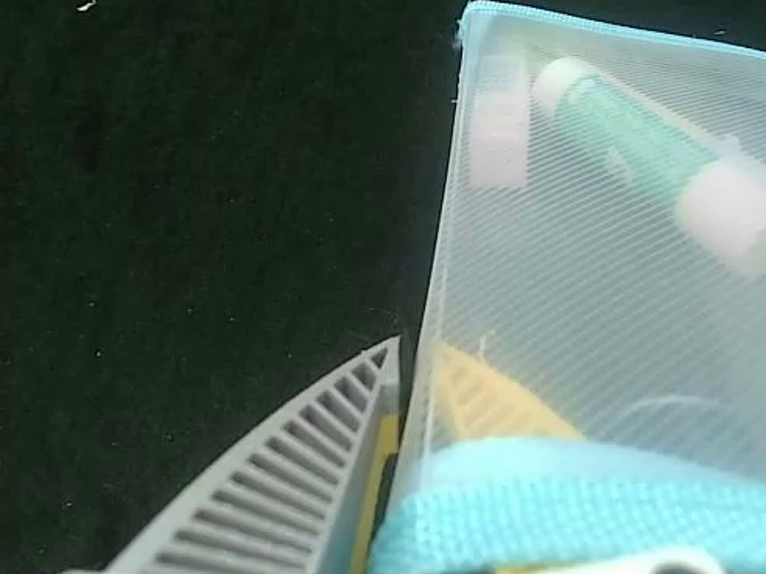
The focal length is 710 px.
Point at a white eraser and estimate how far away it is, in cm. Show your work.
Pixel: (503, 131)
Edge pixels: (469, 121), (528, 121)
Size in pixels = 528 - 469 = 59 px
Physical size ≈ 2.3 cm
Distance = focal length * physical size / size in pixels = 710 * 2.3 / 59 = 27.7 cm
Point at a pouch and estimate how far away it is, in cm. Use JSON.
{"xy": [670, 302], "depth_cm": 24.1}
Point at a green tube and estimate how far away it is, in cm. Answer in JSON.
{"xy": [623, 131], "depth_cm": 27.3}
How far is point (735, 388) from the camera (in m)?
0.225
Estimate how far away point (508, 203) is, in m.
0.250
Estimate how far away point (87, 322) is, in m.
0.262
